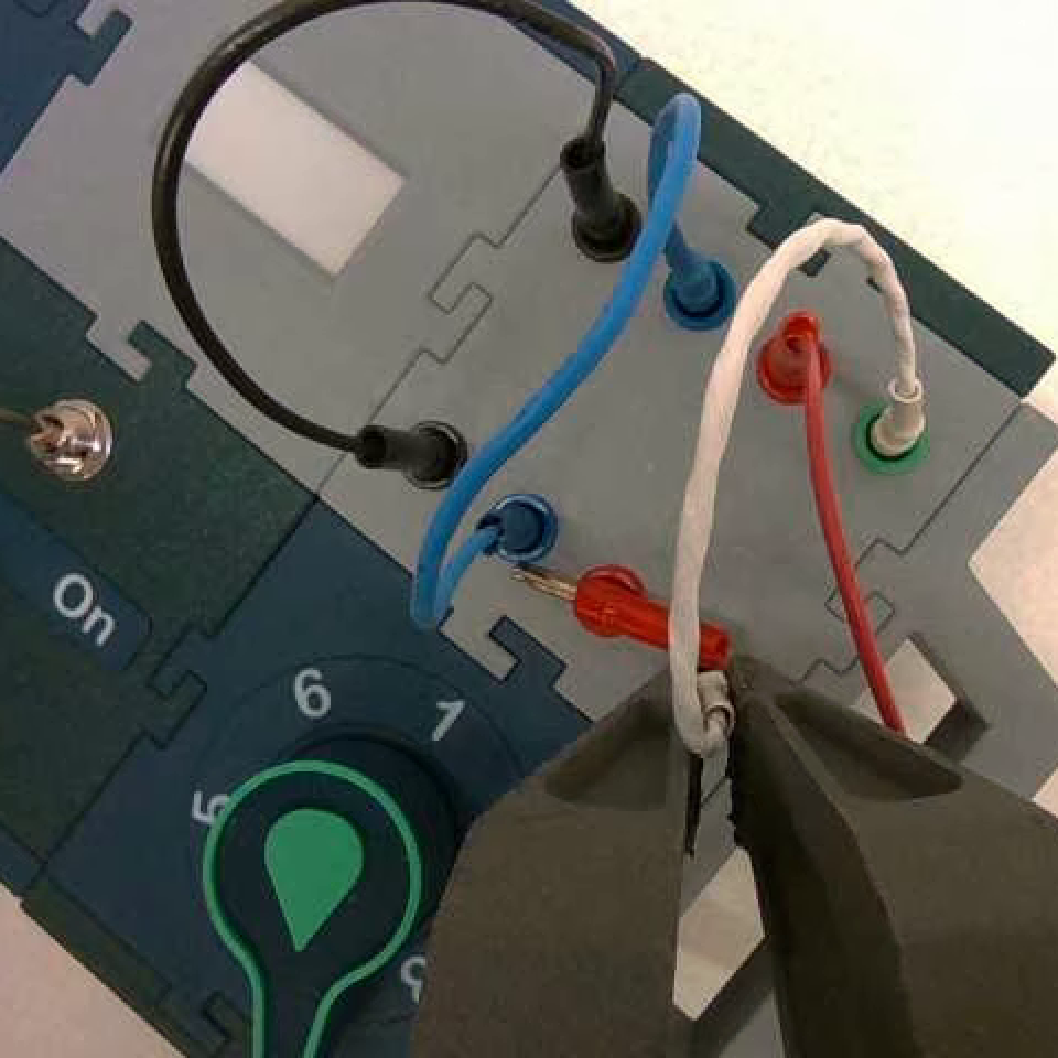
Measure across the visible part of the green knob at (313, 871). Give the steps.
Actual span ≈ 4.2 cm
Edges: (280, 764), (350, 987)
Span in the image = √((350 - 280)² + (987 - 764)²) = 234 px
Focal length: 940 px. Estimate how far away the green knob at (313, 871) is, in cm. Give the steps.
Depth = focal length · actual span / span in the image = 940 · 4.2 / 234 = 16.9 cm
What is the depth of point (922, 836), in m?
0.08
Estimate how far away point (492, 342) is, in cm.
18.6
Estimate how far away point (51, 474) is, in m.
0.20
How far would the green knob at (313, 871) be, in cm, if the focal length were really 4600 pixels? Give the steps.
Depth = focal length · actual span / span in the image = 4600 · 4.2 / 234 = 82.6 cm
